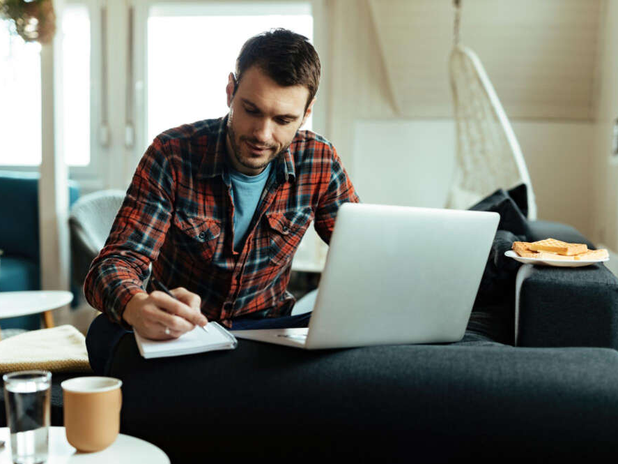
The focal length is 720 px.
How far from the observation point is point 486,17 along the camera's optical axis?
3621mm

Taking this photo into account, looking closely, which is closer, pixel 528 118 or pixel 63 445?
pixel 63 445

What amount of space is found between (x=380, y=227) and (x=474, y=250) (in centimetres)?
22

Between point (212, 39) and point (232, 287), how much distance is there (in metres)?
2.85

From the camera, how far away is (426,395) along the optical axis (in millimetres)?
954

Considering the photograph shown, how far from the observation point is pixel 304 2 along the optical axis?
12.9 feet

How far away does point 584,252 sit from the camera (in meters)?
1.51

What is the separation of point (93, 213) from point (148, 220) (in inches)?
84.5

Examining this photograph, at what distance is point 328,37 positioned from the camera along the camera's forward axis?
3918 millimetres

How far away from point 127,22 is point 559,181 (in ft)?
8.24

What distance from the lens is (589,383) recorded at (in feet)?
3.06

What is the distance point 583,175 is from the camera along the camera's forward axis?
12.2 feet

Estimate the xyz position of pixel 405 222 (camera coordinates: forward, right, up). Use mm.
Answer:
(1029, 139, 13)

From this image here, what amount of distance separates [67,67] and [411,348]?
360 centimetres

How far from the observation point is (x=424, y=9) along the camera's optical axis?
3625 millimetres

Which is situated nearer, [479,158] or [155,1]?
[479,158]

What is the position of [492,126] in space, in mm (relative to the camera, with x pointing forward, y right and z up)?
(3121, 799, 457)

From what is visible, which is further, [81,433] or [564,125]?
[564,125]

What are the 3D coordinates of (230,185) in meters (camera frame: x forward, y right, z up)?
(1.51, -0.17, 0.10)

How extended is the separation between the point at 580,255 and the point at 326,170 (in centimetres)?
58

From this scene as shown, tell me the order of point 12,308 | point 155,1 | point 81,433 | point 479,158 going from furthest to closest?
point 155,1 > point 479,158 > point 12,308 > point 81,433

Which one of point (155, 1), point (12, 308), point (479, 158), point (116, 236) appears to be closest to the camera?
point (116, 236)

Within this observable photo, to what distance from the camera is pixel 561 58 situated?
3662 mm
